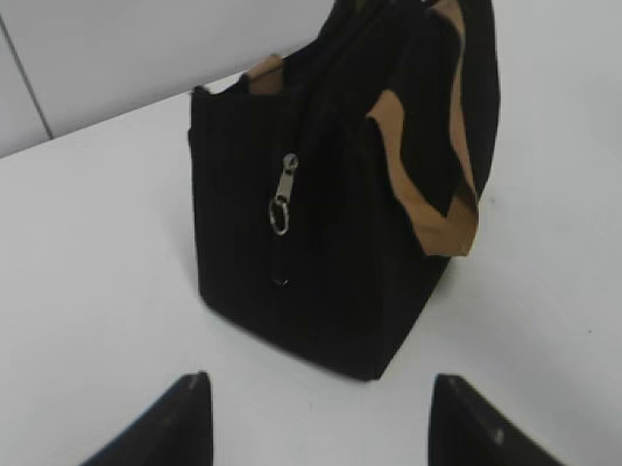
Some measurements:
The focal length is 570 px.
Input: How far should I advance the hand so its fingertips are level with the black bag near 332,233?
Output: 20.4 centimeters
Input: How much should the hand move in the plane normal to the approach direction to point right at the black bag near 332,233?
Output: right by 0.8 centimeters, down by 2.3 centimeters
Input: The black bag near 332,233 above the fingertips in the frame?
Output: yes
